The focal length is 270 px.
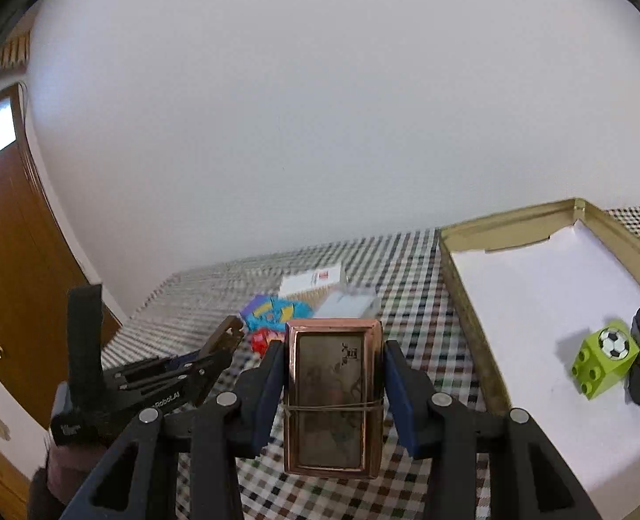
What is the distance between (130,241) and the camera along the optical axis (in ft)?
2.53

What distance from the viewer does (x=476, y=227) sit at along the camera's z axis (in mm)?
256

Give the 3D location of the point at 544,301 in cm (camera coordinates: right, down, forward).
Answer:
(19.6, 3.4, 17.4)

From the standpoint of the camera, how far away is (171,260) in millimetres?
721

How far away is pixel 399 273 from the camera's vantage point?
31.6 centimetres

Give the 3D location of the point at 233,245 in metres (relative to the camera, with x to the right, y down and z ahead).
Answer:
(-0.195, -0.034, 0.586)

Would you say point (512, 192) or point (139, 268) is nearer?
point (512, 192)

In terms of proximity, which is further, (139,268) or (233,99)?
(139,268)

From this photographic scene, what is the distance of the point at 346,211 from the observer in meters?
0.43

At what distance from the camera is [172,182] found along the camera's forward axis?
0.55 m

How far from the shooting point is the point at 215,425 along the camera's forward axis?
6.5cm

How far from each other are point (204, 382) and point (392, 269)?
0.25 m

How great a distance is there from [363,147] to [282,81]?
0.16m

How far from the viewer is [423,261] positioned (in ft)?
1.04

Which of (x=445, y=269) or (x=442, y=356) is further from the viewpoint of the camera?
(x=445, y=269)

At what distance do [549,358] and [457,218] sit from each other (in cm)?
26.1

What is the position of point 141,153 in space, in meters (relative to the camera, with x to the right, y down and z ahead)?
(-0.454, -0.277, 0.538)

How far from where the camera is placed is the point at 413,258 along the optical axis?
331mm

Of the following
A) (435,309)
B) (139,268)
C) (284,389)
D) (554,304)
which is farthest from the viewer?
(139,268)

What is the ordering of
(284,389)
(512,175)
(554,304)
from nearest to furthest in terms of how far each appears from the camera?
(284,389), (554,304), (512,175)

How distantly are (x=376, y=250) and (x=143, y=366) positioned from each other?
1.084 ft

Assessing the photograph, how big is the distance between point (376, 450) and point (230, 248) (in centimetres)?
56.3

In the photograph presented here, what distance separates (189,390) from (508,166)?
436 mm
